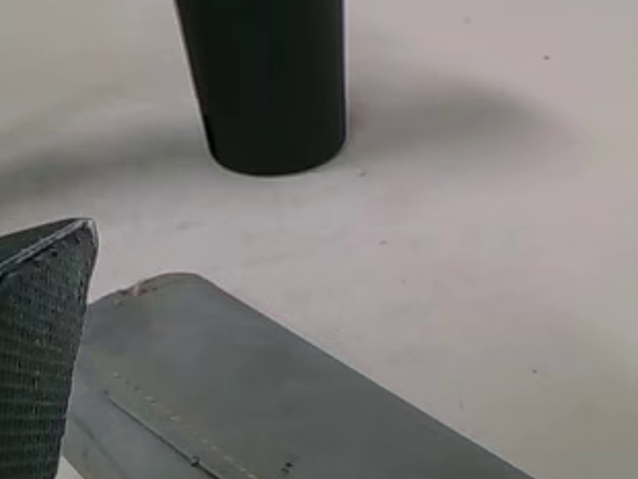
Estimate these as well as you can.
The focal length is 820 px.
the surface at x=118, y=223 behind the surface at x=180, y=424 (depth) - 146 mm.
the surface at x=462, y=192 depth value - 320 mm.
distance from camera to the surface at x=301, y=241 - 297 mm.
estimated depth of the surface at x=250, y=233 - 304 mm.
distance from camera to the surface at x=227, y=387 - 183 mm.
